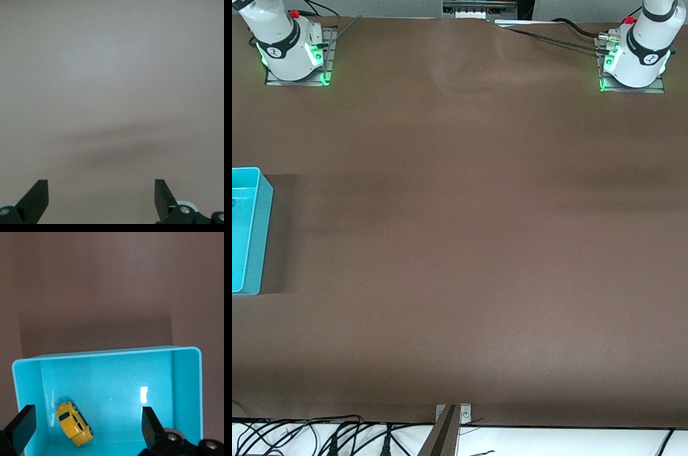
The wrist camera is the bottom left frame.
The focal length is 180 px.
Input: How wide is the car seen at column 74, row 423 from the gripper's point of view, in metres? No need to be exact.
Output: 0.05
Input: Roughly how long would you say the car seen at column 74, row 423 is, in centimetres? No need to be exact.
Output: 10
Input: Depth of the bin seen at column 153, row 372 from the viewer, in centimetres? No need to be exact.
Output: 40
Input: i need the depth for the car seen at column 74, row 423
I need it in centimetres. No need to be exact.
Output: 38
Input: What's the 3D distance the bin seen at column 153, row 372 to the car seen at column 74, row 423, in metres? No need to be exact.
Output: 0.20
